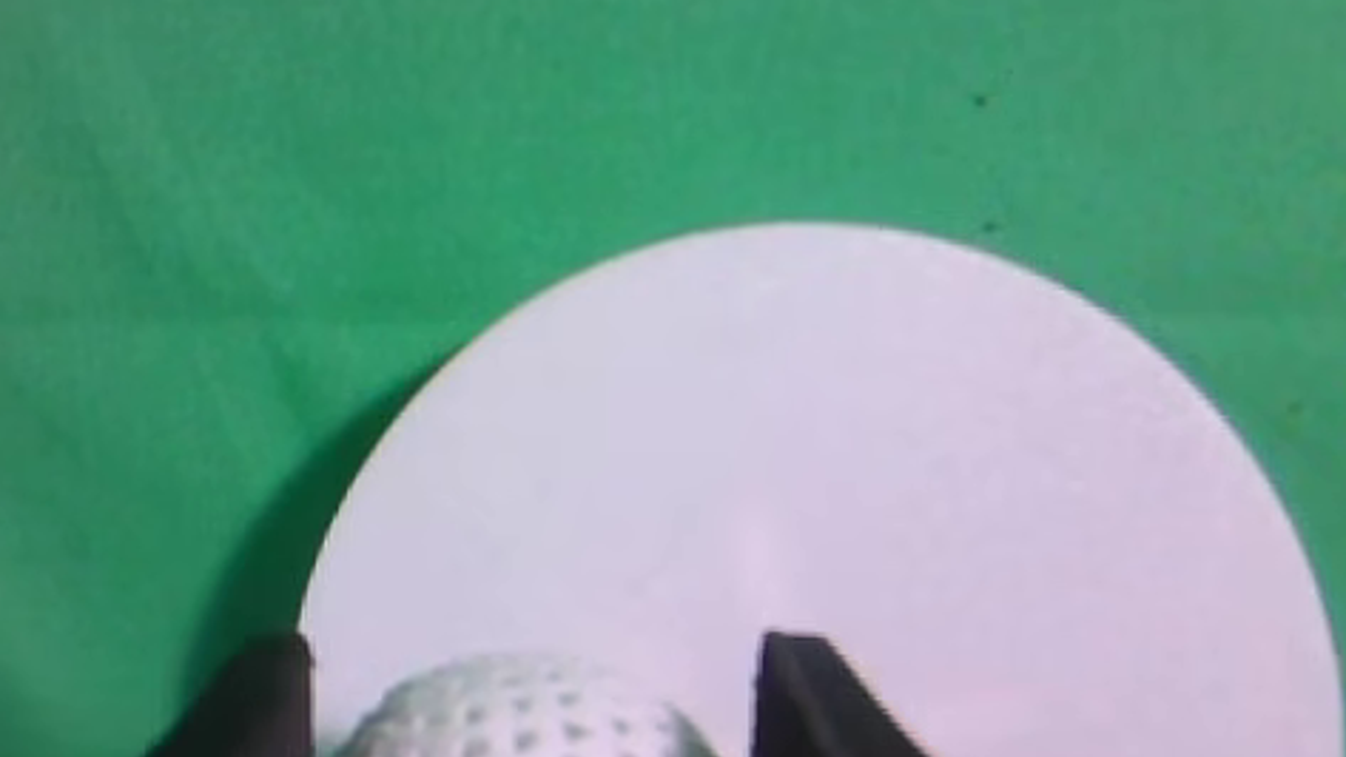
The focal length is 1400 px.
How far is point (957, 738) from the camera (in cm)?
16.6
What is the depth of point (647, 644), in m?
0.170
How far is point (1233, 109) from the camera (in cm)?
16.7
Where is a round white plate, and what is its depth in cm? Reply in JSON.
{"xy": [869, 439], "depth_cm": 16.7}
